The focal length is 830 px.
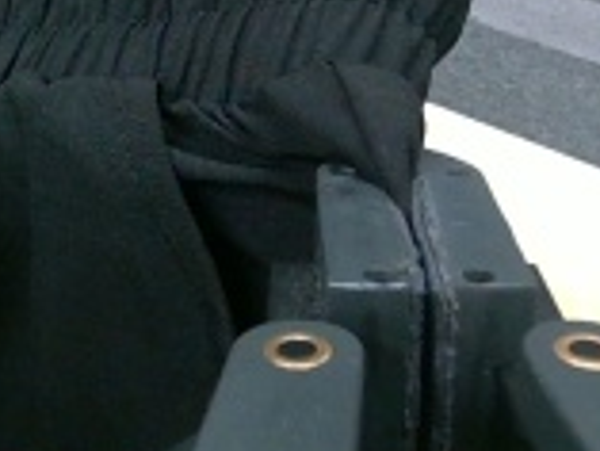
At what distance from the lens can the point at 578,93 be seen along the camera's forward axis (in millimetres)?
1404

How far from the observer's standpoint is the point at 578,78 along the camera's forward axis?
142.9cm

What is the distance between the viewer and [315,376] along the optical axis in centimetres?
7.0

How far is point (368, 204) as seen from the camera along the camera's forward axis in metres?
0.104

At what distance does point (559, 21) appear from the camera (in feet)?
5.056

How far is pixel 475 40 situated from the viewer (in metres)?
1.503

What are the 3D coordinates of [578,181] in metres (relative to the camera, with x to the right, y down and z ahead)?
(0.159, -0.026, 0.470)

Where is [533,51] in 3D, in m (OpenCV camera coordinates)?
(0.423, -0.317, 1.478)

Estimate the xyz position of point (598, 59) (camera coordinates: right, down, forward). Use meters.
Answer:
(0.536, -0.300, 1.461)

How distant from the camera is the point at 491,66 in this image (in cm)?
145.2

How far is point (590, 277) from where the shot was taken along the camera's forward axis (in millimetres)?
426

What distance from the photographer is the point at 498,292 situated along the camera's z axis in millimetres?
80
